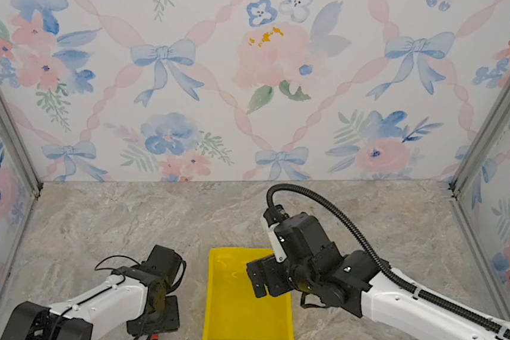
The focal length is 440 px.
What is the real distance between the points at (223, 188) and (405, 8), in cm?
59.4
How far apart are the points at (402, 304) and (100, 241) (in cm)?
77.5
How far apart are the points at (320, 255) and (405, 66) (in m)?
0.601
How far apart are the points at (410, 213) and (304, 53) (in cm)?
50.4
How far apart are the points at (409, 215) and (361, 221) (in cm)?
13.4
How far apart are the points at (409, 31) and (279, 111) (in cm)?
32.2
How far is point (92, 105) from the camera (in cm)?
106.9
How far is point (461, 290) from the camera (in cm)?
101.8
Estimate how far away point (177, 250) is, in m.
1.084
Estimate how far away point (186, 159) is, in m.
1.197
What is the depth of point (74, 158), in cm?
119.9
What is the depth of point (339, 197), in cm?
119.9
